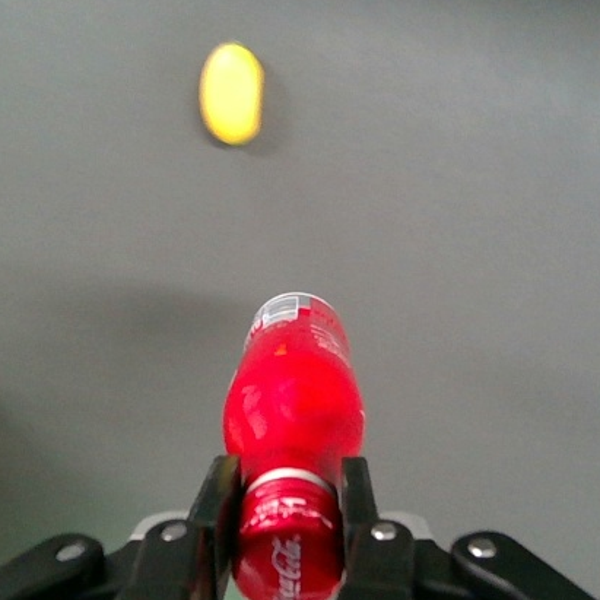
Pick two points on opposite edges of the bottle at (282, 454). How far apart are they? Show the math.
Actual size ~ 3.9 cm
Edges: (231, 454), (358, 454)
Size in the image = 358 - 231 = 127 px
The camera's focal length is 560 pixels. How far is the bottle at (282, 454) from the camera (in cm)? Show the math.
Depth = focal length * actual size / size in the image = 560 * 3.9 / 127 = 17.2 cm
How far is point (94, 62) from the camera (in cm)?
51.4
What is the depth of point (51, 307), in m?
0.57
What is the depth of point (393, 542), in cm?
10.3
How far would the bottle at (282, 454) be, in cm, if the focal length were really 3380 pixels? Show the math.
Depth = focal length * actual size / size in the image = 3380 * 3.9 / 127 = 103.8 cm
